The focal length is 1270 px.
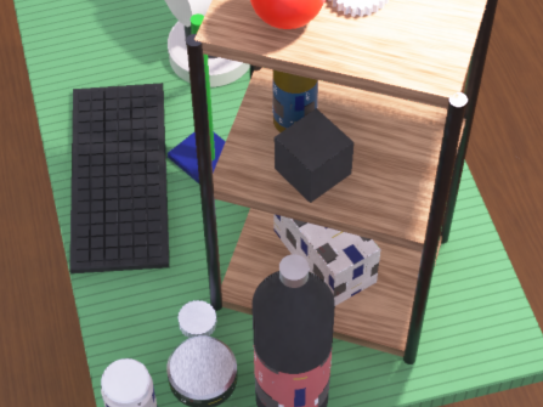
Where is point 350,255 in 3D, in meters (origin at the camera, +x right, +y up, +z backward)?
(0.095, -0.063, -1.545)

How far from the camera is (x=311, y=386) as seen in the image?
4.714 ft

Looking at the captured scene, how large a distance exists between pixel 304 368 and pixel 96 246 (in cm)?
39.0

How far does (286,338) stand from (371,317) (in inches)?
11.05

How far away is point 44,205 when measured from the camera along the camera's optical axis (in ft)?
8.168

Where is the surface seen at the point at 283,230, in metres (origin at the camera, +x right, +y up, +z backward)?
(0.015, -0.034, -1.622)

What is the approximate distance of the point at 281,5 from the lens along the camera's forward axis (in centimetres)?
114.5

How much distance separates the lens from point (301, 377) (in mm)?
1406

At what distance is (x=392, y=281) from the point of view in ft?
5.311

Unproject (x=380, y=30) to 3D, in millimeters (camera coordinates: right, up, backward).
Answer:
(102, 161, -1189)

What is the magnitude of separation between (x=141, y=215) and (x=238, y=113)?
0.287 metres

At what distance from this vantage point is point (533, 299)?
237.3cm

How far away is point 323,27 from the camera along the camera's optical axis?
119.3cm

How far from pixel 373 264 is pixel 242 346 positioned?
7.60 inches

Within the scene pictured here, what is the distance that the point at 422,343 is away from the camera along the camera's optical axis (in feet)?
5.219

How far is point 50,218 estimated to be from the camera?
2.474 metres
